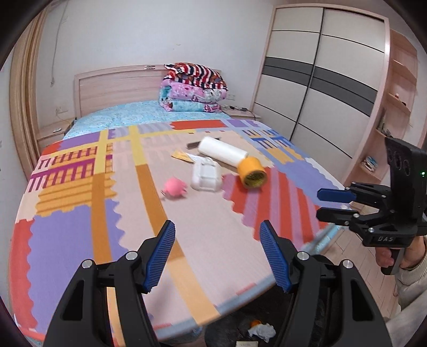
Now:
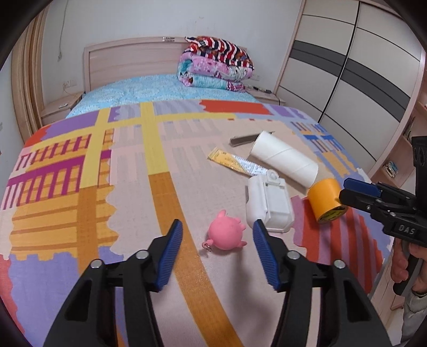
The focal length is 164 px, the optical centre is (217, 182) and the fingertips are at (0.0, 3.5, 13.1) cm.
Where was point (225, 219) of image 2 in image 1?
[174, 179]
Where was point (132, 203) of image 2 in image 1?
[126, 178]
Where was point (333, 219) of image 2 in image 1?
[260, 186]
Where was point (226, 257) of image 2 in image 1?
[176, 201]
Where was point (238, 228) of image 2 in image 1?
[180, 183]
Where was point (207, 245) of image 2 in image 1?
[163, 192]
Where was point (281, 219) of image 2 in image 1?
[210, 181]
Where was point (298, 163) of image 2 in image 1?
[231, 153]
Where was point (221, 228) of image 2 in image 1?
[171, 183]
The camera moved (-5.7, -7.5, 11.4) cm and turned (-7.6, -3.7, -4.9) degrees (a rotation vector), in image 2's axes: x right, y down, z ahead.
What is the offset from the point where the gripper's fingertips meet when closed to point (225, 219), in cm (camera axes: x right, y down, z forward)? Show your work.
In image 1: (174, 179)
Lens distortion: small
With the camera's turn undone = (174, 179) rotated by (7.6, 3.7, 4.9) degrees = (186, 154)
Parallax in y = 154 − 219 = -65 px
Pixels from centre = 154 − 182 = -28 px
Depth = (focal length × move down − pixels from centre × move ahead) ÷ parallax = (164 × (-7.5) − (-28) × 11.4) ÷ (-65) = (-1230 − (-319.2)) ÷ (-65) = -910.8 ÷ (-65) = 14.0 cm
Right of the camera = (x − centre x) × depth ÷ focal length = (225 − 217) × 14.0 ÷ 164 = 0.7 cm
Down from the camera = (y − centre y) × depth ÷ focal length = (219 − 182) × 14.0 ÷ 164 = 3.2 cm
Offset = (right, down, depth) − fingertips = (0.7, 3.2, 14.0) − (0.0, 3.5, 13.1) = (0.7, -0.3, 0.9) cm
If I closed now, would that point be between the fingertips? maybe
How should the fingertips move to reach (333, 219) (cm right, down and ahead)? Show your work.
In image 1: (260, 186)
Lens distortion: too large to triangulate
Depth ≈ 17.4 cm
Right of the camera ≈ 15.3 cm
Down from the camera ≈ 4.9 cm
Offset = (right, down, depth) − fingertips = (15.3, 4.9, 17.4) − (0.0, 3.5, 13.1) = (15.3, 1.4, 4.3) cm
If I closed now, would that point be between the fingertips? no
